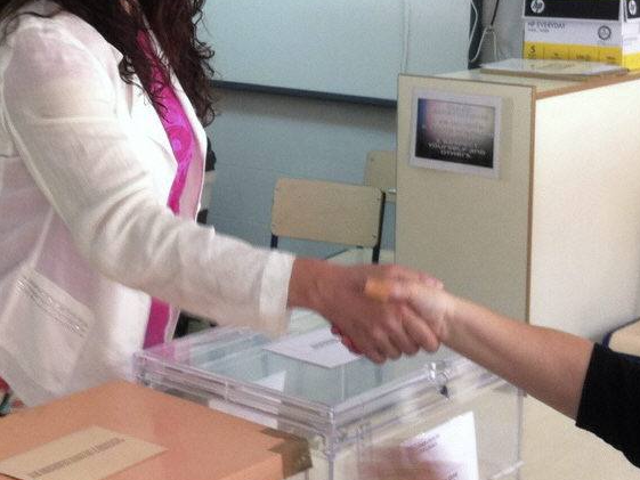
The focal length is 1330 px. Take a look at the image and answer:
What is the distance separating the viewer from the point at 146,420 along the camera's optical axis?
1.41 m

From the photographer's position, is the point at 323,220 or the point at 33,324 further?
the point at 323,220

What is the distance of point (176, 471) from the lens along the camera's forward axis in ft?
4.14

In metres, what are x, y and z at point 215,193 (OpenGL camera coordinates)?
(-0.43, 0.19, -5.39)

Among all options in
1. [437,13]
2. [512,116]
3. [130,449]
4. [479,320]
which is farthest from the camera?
[437,13]

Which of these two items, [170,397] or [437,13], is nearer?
[170,397]

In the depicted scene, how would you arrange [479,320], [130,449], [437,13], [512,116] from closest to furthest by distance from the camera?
[130,449], [479,320], [512,116], [437,13]

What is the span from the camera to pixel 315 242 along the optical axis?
4.90 m

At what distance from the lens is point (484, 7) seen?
4.63m

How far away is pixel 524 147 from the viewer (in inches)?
148

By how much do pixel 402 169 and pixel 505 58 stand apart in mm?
818

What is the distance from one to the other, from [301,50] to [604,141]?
141 centimetres

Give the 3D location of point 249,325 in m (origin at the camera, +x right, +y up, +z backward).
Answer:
(-0.08, -0.09, -1.44)

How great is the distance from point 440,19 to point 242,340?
3.19m

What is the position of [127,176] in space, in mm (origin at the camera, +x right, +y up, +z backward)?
(-218, 72, -1488)

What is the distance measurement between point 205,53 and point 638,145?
2534 millimetres

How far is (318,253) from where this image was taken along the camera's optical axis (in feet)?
16.9

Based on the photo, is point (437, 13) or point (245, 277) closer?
point (245, 277)

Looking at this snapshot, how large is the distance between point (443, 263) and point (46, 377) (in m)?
2.49

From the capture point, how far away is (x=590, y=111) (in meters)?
3.95

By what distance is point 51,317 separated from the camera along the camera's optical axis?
5.26 ft

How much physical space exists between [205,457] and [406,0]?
361 cm

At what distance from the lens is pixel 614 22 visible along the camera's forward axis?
4.07 m
